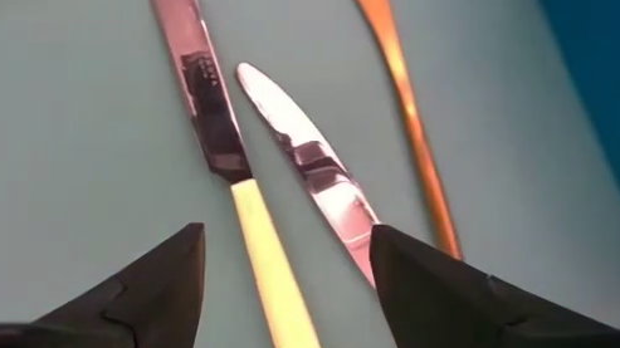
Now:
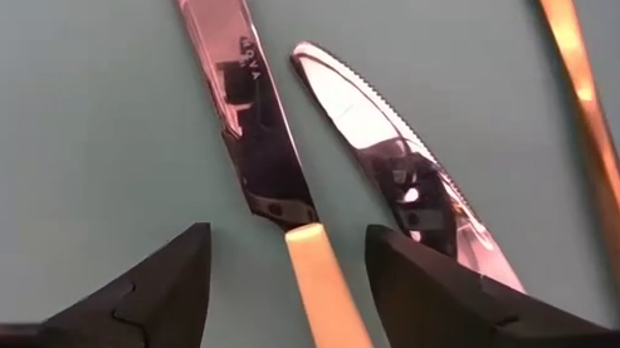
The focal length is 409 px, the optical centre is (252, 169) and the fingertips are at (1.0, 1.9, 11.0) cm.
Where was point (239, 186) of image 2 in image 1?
[202, 152]
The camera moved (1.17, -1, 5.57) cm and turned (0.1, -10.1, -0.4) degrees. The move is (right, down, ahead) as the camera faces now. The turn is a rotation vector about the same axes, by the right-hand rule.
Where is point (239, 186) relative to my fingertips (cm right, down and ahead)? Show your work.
In image 1: (202, 152)
Lens distortion: small
Without the rotation = (202, 152) rotated by (-0.1, 10.1, 0.4) degrees = (274, 153)
Shift in x = 274 - 239 = 35 px
Pixels from centre = 274 - 252 = 22 px
Depth = (focal length × move right - pixels from centre × move ahead) / shift = (409 × 1.17 - 22 × 5.57) / 35 = (478.53 - 122.54) / 35 = 355.99 / 35 = 10.2 cm
Right of the camera = (x - centre x) × depth / focal length = (239 - 252) × 10.2 / 409 = -0.3 cm
Down from the camera = (y - centre y) × depth / focal length = (186 - 169) × 10.2 / 409 = 0.4 cm
Offset = (right, down, depth) - fingertips = (-0.3, 0.4, 10.2) - (1.0, 1.9, 11.0) = (-1.3, -1.5, -0.8) cm
Between the fingers? maybe
